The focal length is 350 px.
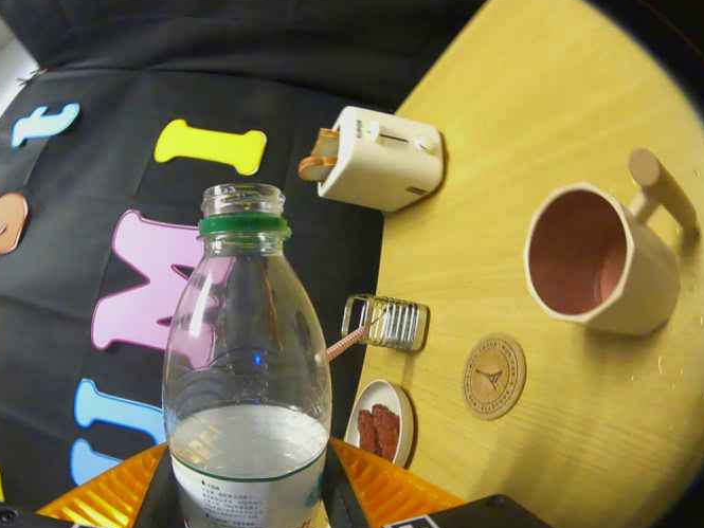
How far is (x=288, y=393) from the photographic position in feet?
0.32

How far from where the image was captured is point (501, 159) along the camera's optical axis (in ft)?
1.32

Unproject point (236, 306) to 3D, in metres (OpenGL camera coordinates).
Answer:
(-0.034, -0.014, -0.098)

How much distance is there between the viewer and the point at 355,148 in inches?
17.92

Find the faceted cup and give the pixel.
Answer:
[598, 262]

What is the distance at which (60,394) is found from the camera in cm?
48.8

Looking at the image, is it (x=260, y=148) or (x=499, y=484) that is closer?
(x=499, y=484)

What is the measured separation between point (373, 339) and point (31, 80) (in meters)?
1.57

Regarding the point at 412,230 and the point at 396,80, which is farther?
the point at 396,80

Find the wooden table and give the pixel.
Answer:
(581, 98)

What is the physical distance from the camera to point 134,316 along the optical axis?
0.59 meters

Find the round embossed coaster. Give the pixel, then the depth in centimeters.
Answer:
(492, 376), 31.3 centimeters

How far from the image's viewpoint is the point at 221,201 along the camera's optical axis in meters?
0.11

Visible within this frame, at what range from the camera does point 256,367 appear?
0.10 metres

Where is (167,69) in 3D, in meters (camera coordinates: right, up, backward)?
(-0.516, 0.752, -0.837)

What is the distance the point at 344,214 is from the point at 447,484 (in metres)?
0.64

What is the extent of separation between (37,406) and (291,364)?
0.80m

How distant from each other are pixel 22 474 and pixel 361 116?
1.11 metres

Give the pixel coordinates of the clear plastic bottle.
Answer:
[245,405]

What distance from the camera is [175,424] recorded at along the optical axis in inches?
3.50

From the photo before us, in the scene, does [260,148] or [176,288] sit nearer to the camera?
[176,288]
